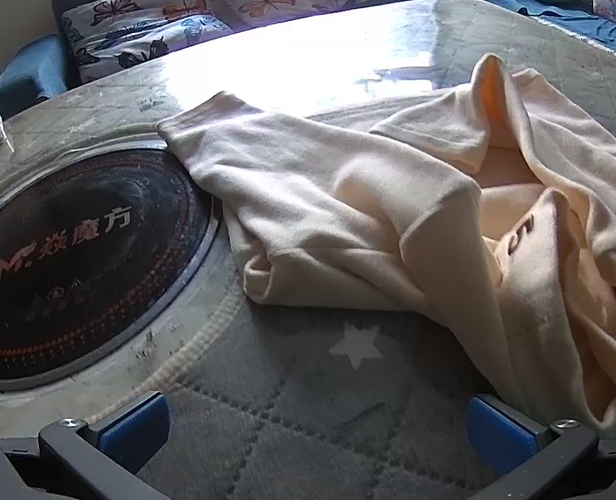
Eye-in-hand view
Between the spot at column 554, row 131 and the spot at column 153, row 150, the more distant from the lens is the spot at column 153, row 150.
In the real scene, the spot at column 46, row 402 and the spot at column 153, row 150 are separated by 23.0 cm, point to point.
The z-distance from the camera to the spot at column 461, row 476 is 15.4 cm.
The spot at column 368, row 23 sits 54.4 cm from the camera.
